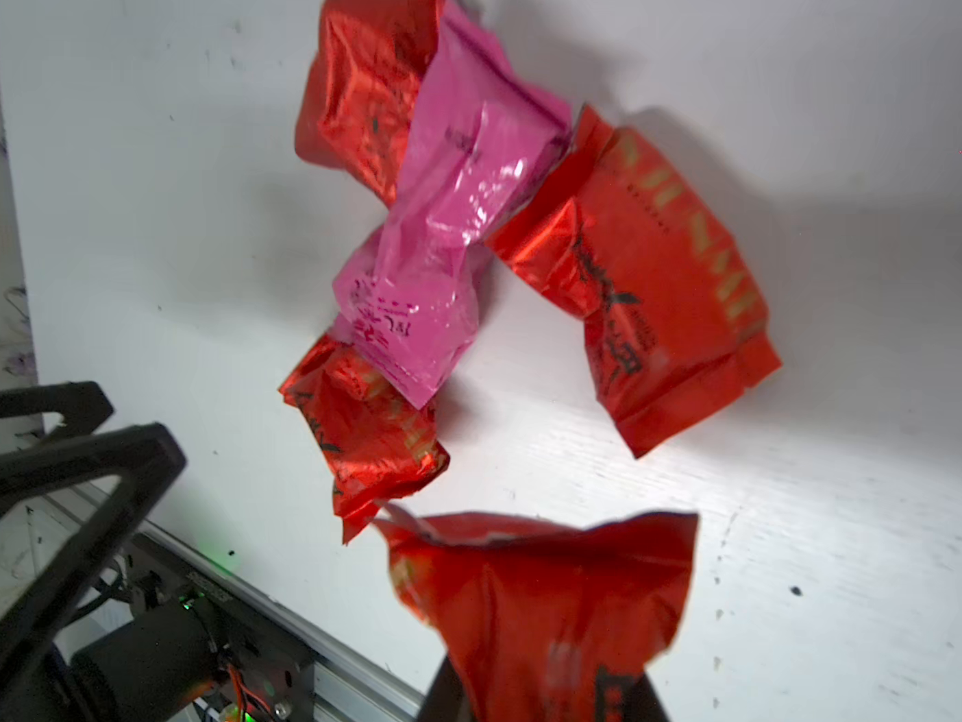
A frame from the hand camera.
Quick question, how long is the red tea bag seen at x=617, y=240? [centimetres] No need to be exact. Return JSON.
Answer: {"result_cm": 8}
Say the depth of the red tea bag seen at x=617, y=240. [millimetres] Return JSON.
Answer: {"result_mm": 127}
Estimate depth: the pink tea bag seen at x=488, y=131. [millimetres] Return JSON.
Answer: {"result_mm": 133}
